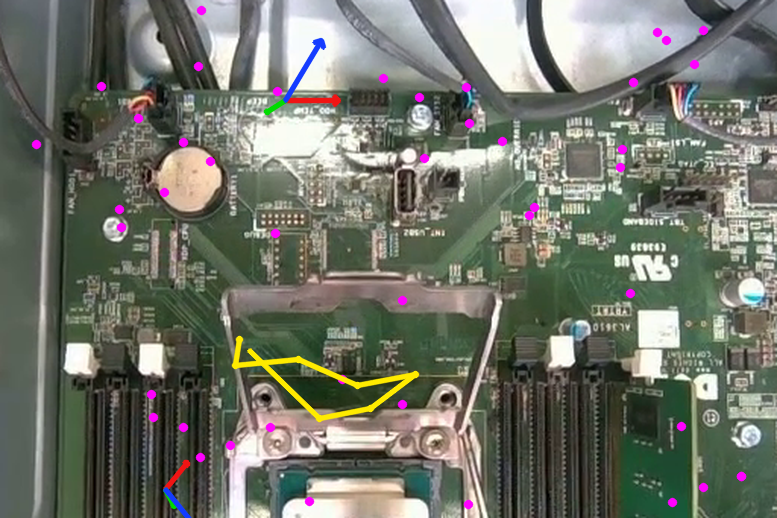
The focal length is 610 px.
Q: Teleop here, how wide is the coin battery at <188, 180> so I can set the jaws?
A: 24 mm
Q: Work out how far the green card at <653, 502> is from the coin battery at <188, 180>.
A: 160 mm
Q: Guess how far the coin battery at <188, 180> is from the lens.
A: 181 mm
